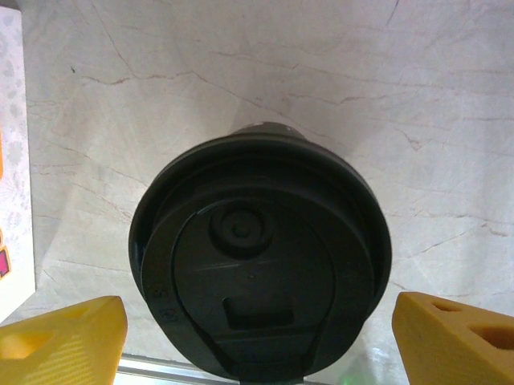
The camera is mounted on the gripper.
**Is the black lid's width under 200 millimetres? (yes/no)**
yes

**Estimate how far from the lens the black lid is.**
90 millimetres

